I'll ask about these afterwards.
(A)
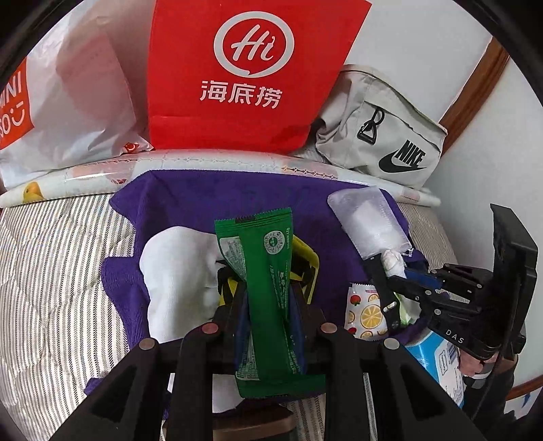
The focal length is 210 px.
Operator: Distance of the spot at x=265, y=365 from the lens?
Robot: It's roughly 10.2 cm from the lens.
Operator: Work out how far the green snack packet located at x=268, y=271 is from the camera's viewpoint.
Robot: I'd say 12.3 cm.
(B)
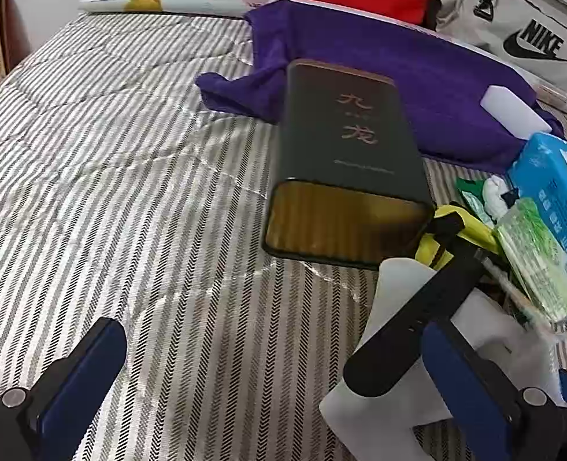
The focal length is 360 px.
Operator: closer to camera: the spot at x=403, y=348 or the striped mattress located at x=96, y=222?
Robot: It's the spot at x=403, y=348.
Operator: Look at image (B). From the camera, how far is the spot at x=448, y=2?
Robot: I'd say 41.2 cm.
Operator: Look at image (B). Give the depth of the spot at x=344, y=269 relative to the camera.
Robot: About 20.1 cm.
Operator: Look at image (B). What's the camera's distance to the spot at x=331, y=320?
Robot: Its depth is about 18.3 cm.
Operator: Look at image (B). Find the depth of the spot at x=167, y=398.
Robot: It's about 14.6 cm away.
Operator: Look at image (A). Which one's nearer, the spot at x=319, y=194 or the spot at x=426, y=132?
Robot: The spot at x=319, y=194.
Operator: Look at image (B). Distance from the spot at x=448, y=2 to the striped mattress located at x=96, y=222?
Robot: 54.2 cm
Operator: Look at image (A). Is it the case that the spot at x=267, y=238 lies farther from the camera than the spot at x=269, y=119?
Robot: nope
